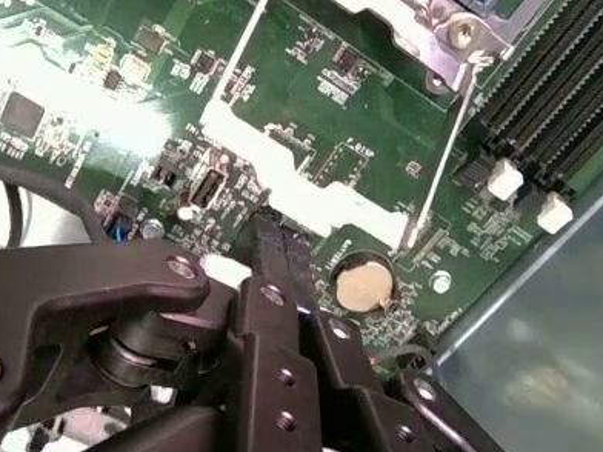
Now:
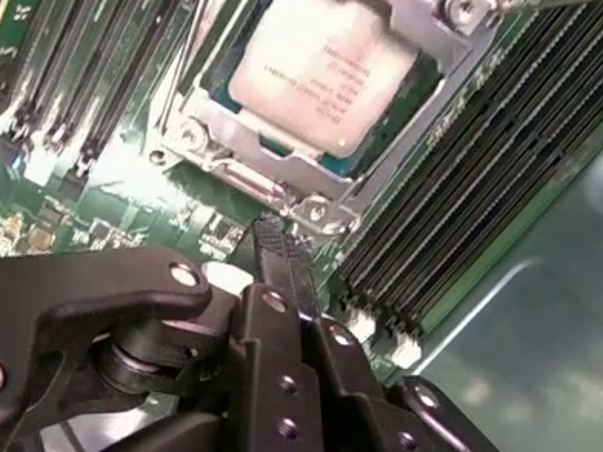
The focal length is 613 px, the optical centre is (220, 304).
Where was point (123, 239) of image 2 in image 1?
[230, 73]
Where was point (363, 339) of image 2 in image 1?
[508, 193]
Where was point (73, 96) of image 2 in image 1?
out of view
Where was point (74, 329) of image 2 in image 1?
on the gripper
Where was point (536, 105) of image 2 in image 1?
out of view
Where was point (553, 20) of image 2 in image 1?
out of view
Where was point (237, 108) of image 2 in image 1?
out of view
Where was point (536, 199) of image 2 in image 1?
out of view
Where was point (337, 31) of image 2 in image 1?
out of view
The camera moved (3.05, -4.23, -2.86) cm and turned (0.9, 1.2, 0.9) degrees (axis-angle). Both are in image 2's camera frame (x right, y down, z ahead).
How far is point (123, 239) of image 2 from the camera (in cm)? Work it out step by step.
Match in image 1: (230, 73)
Lens distortion: small
Without the rotation = (230, 73) rotated by (-0.9, -1.2, -0.9) degrees = (214, 84)
Disparity in y = 84 - 239 = -155 px
Pixels from centre = 84 - 304 = -220 px
Depth = (focal length * move down - pixels from centre * move ahead) / disparity = (613 * (-4.23) - (-220) * (-2.86)) / (-155) = (-2592.99 - 629.2) / (-155) = -3222.19 / (-155) = 20.8 cm
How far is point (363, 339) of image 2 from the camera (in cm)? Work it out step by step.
Match in image 1: (508, 193)
Lens distortion: small
Without the rotation = (508, 193) rotated by (-0.9, -1.2, -0.9) degrees = (490, 200)
Disparity in y = 200 - 339 = -139 px
Pixels from centre = 200 - 304 = -104 px
Depth = (focal length * move down - pixels from centre * move ahead) / disparity = (613 * (-4.23) - (-104) * (-2.86)) / (-139) = (-2592.99 - 297.44) / (-139) = -2890.43 / (-139) = 20.8 cm
